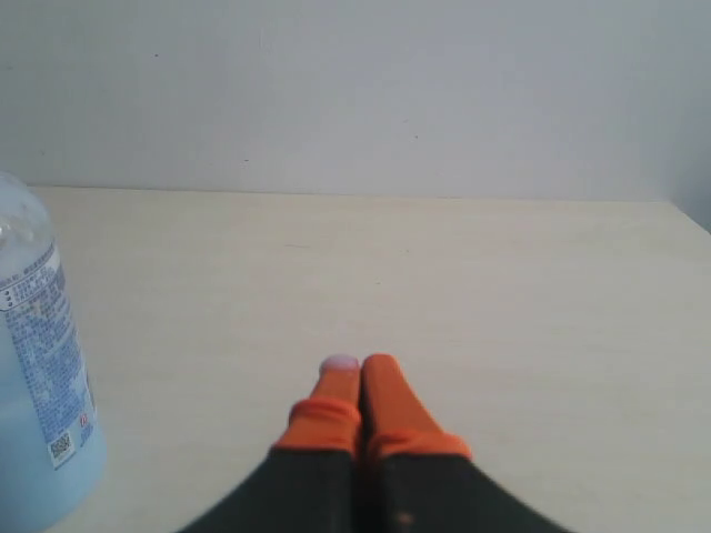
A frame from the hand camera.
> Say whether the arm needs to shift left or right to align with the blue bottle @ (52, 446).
It's left for the blue bottle @ (52, 446).
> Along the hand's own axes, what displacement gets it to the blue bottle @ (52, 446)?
Move the gripper 15.6 centimeters to the left, 12.4 centimeters down and 13.2 centimeters forward.
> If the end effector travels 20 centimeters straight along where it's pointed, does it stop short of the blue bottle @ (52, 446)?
no
